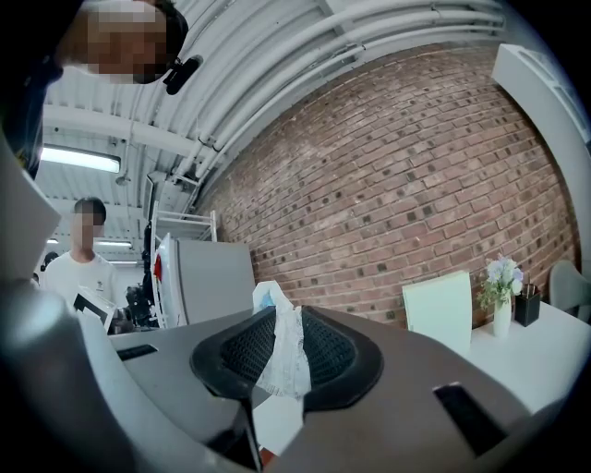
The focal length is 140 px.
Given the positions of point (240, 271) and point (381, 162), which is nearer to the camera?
point (381, 162)

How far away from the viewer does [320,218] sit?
769 millimetres

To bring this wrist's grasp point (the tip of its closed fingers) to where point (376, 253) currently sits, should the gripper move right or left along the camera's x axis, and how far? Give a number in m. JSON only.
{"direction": "right", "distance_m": 0.390}

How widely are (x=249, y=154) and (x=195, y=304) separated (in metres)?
1.299

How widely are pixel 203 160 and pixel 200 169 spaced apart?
0.475 ft

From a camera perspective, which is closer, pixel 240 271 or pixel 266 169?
pixel 240 271

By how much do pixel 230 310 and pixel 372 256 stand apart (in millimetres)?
825

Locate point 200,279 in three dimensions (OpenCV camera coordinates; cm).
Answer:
(-49.4, 22.7, 64.5)

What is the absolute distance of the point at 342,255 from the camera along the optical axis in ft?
2.263

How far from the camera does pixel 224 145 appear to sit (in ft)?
3.733

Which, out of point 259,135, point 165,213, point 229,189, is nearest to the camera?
point 165,213

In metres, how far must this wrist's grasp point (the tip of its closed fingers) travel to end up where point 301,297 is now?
0.770

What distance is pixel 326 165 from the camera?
0.762 meters

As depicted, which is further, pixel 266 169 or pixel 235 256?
pixel 266 169

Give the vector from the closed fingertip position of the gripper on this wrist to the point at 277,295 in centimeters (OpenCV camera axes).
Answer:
(-0.7, -0.5, 0.4)

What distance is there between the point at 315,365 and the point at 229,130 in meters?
1.514

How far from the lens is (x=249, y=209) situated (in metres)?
1.133

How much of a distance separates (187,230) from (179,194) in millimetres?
828

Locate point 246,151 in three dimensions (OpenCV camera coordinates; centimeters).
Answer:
(-48.8, -86.0, 125.4)

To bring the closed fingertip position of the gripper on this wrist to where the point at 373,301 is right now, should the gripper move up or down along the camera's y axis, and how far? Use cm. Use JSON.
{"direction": "down", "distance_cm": 25.8}

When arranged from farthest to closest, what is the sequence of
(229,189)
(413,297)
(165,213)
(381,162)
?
(229,189) → (165,213) → (381,162) → (413,297)

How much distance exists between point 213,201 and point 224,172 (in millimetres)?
388

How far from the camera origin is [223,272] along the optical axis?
0.772 m

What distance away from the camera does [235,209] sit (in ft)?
4.160

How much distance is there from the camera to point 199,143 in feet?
3.327

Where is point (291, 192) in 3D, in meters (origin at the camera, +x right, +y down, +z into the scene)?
(-0.019, -0.290, 0.897)

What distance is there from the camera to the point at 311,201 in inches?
31.80
